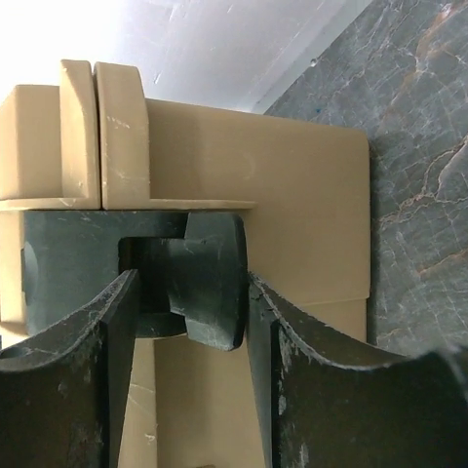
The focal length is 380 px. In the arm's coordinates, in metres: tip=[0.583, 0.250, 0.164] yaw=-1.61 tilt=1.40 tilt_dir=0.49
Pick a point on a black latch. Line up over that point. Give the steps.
Black latch: at (201, 283)
Spot straight below the gripper: (188, 280)
Offset right in the image ≈ 0.011 m
Offset up in the image ≈ -0.002 m
Image right, in the arm's axes = (cos(yaw), sin(yaw)) = (cos(-1.61), sin(-1.61)) = (-0.039, -0.999)
Image up, in the arm's axes = (-sin(yaw), cos(yaw)) = (0.999, -0.039)
Move = offset right × image right + offset up × image up = 0.011 × (-0.039, -0.999) + (-0.002) × (0.999, -0.039) = (-0.002, -0.011) m
New position = tip + move = (0.583, 0.250) + (-0.002, -0.011) = (0.581, 0.239) m
Length of the move = √((-0.002)² + (-0.011)²) = 0.011 m
Lined up to begin with (within 0.02 m)? 0.011 < 0.02, so yes
